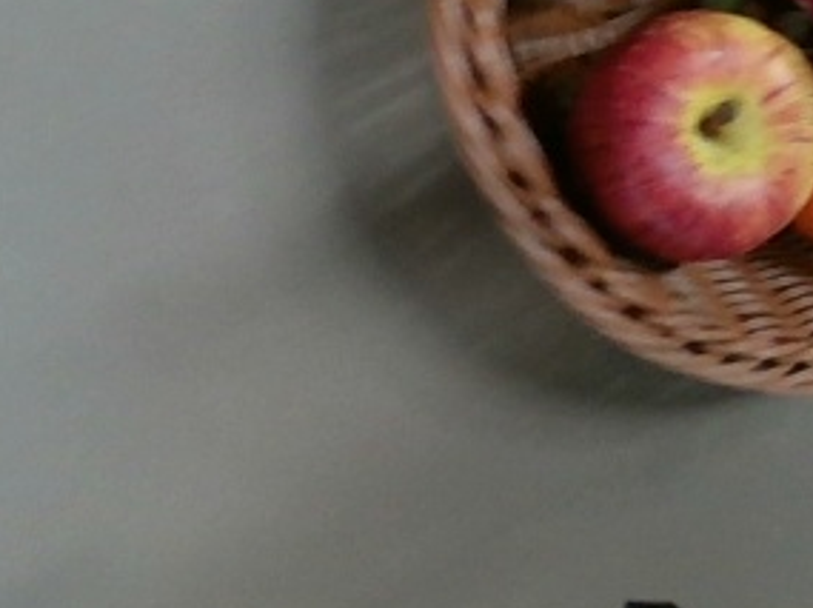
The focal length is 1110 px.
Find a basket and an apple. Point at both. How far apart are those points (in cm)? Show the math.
Basket: pixel (791, 318), depth ≈ 32.7 cm
Apple: pixel (703, 121), depth ≈ 30.4 cm
Difference in the image plane ≈ 6.5 cm
Depth difference = 32.7 − 30.4 = 2.3 cm
Total distance = √(difference in the image plane² + depth difference²) = √(6.5² + 2.3²) = 6.9 cm
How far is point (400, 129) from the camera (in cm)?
35.5
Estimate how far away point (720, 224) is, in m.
0.30
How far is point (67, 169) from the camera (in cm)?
33.6
